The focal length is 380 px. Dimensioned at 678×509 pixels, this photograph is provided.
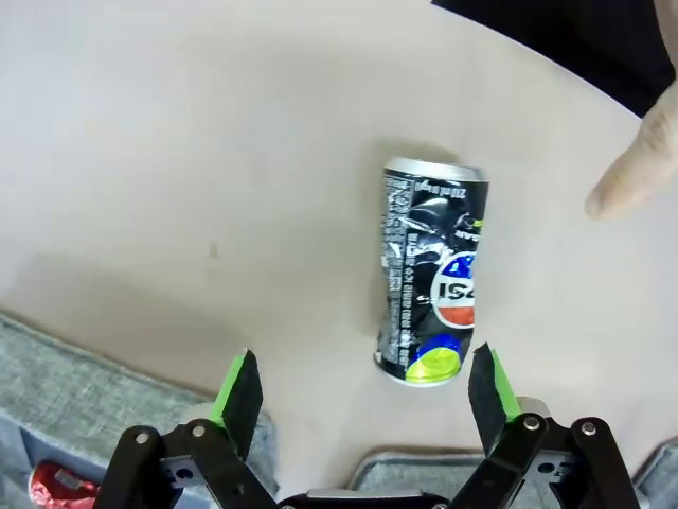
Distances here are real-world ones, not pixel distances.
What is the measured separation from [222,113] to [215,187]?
0.041 meters

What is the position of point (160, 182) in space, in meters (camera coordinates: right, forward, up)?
(-0.104, 0.200, 0.044)

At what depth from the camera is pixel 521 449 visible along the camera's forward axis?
8.3 centimetres

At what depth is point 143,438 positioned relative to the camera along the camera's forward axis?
0.284 feet

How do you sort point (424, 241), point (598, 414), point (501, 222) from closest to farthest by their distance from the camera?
1. point (424, 241)
2. point (501, 222)
3. point (598, 414)

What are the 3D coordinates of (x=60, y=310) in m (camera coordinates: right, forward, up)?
(-0.201, 0.219, -0.036)

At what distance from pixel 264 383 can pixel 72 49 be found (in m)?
0.253

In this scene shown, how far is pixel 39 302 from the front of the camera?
217 millimetres

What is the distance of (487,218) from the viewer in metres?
0.214

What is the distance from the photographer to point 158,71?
18.1cm

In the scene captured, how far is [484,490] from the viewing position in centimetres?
7.1

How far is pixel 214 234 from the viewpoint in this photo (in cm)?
21.0

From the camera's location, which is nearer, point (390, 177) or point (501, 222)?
point (390, 177)

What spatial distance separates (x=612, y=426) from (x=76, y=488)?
1.655ft

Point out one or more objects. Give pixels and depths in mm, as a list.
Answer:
- dark blue soda can (429,271): 171 mm

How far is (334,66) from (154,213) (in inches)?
5.15

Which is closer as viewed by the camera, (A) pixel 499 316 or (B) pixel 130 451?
(B) pixel 130 451

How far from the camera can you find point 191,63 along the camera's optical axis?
18.1cm
